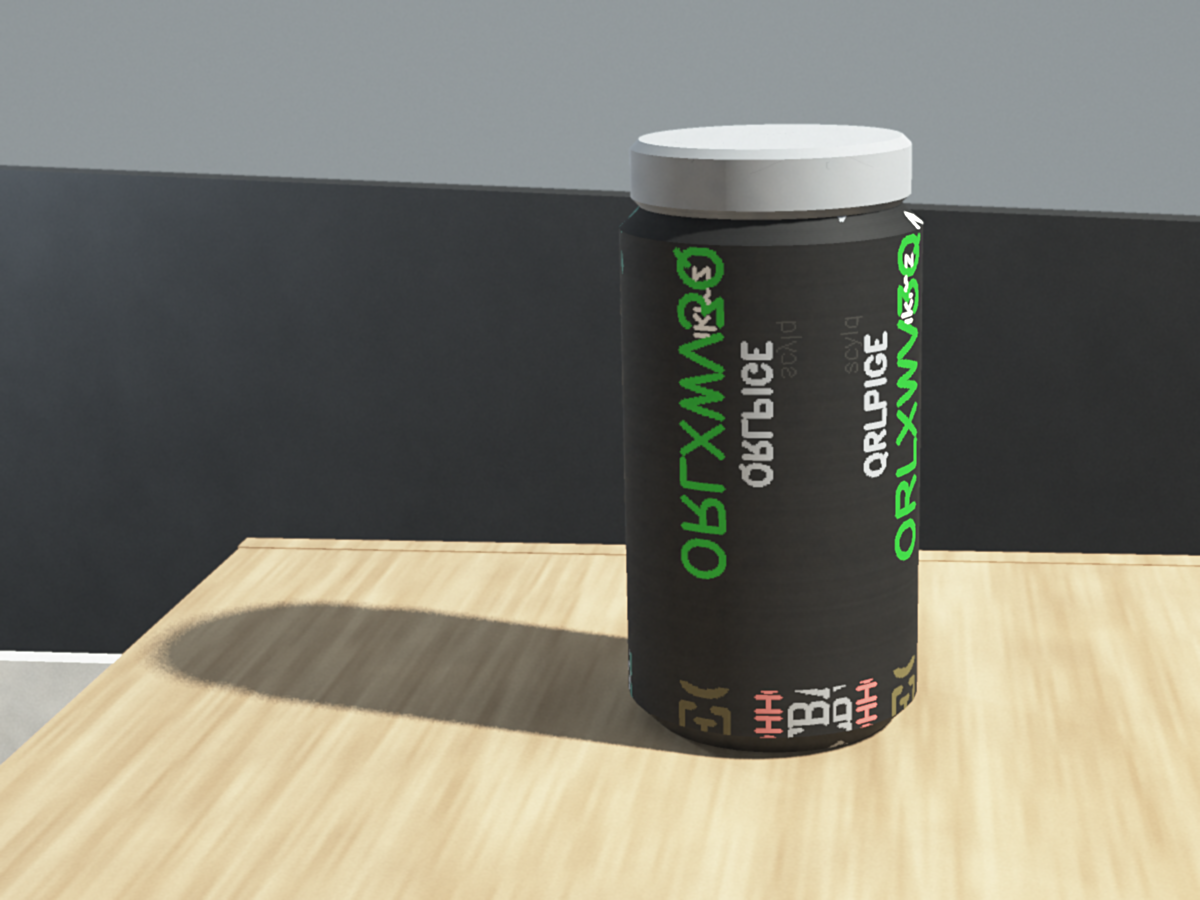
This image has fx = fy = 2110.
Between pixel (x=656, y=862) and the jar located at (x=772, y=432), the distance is 96 mm.
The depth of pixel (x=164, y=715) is 515 mm.
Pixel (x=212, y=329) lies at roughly 1166 mm from the camera.
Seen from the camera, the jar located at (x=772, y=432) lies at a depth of 459 mm.
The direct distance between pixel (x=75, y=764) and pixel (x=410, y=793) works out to 82 mm.
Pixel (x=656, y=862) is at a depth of 427 mm.
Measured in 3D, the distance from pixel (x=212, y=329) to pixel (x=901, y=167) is 756 mm.
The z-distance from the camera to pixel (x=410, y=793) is 464 mm.
